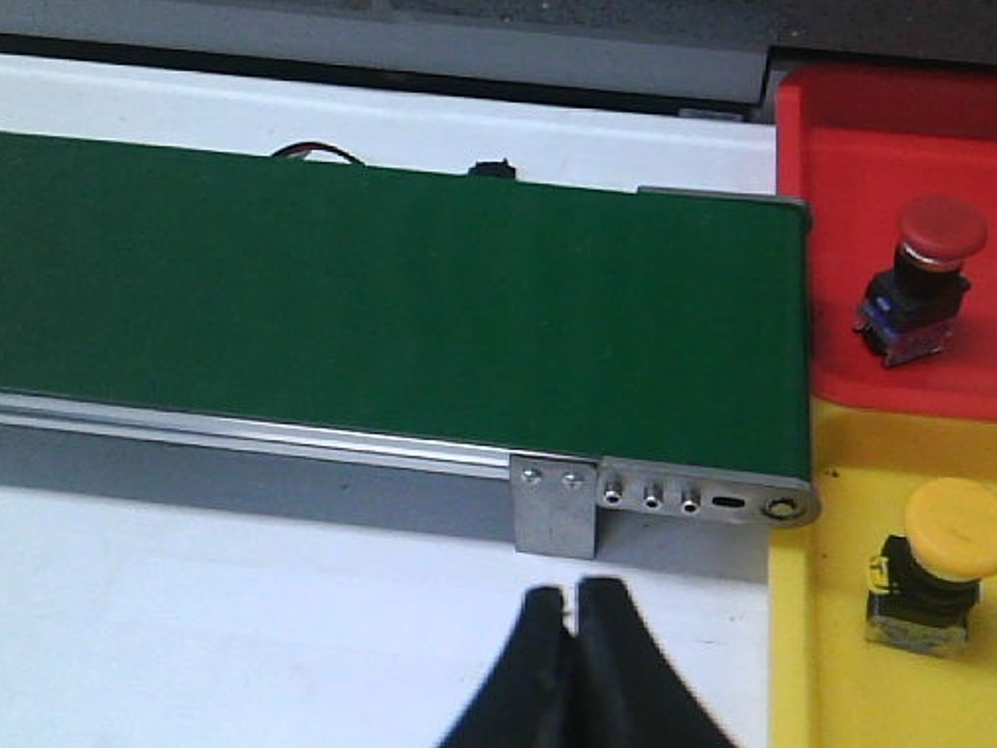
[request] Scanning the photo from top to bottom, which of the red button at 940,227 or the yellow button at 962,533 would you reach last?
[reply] the yellow button
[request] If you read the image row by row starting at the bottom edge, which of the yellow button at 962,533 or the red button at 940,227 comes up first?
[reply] the yellow button
